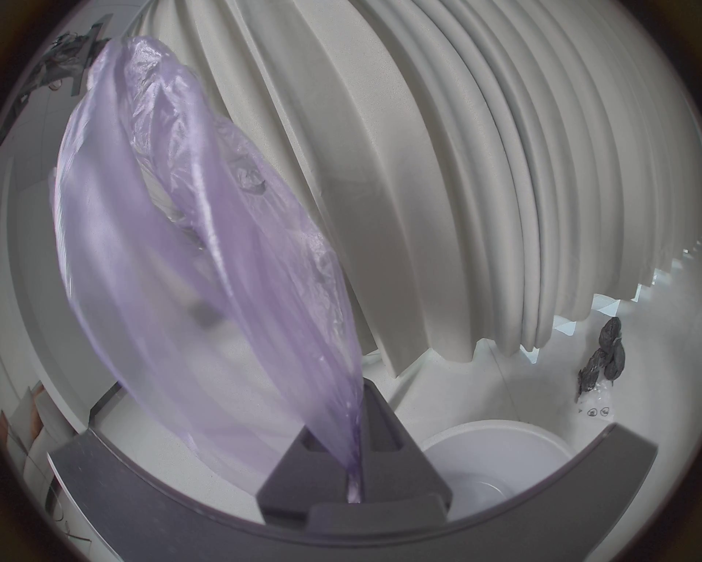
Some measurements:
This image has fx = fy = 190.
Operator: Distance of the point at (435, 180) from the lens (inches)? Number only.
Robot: 11.6
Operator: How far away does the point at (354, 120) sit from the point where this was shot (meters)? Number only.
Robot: 0.330
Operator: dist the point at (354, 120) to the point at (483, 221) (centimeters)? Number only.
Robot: 35.1
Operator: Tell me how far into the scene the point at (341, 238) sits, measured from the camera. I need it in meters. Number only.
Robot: 0.373
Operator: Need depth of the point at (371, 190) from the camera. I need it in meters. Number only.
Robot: 0.377
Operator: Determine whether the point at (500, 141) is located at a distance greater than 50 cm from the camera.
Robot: no
